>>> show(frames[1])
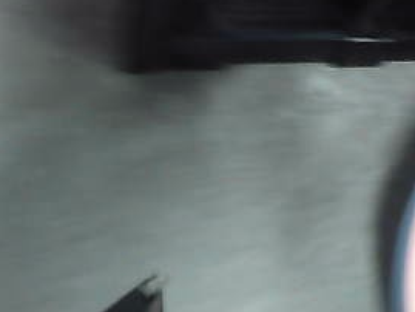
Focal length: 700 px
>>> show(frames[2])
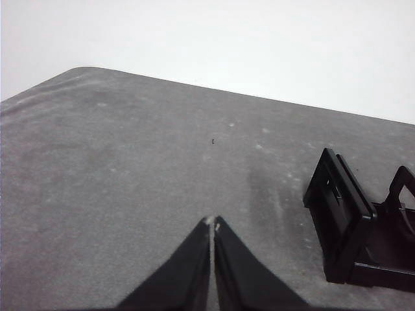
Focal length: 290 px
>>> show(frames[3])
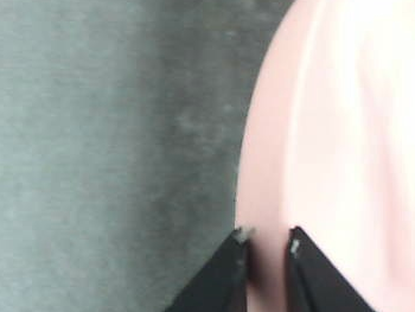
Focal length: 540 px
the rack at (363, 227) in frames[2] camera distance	238 millimetres
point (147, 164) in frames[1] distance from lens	288 millimetres
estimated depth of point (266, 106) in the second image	670 millimetres
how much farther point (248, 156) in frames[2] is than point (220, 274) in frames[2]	350 millimetres
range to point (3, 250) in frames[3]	279 millimetres
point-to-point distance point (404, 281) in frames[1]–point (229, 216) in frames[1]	76 millimetres
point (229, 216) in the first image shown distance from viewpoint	290 millimetres
